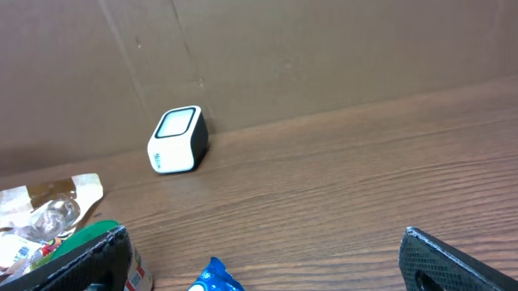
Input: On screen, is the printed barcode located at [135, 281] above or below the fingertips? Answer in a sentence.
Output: The printed barcode located at [135, 281] appears below the fingertips in the image.
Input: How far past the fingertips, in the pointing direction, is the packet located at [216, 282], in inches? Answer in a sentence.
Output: Measured along the approach axis, the fingertips are short of the packet located at [216, 282] by 4.1 inches.
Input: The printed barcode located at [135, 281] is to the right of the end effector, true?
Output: no
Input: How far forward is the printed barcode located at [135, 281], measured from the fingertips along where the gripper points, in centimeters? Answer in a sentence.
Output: To be level with the printed barcode located at [135, 281], the gripper must still advance 12.2 centimeters.
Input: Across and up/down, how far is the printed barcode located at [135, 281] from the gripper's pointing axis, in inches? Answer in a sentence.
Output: The in-plane displacement from the gripper axis to the printed barcode located at [135, 281] amounts to 5.1 inches left and 6.9 inches down.
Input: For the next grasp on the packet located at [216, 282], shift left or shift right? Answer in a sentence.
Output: Horizontally, the packet located at [216, 282] is offset from the gripper to the left.
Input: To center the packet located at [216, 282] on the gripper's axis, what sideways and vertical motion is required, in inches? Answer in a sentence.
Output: The alignment correction needed for the packet located at [216, 282] in the gripper's own frame is 1.7 inches left and 6.0 inches down.
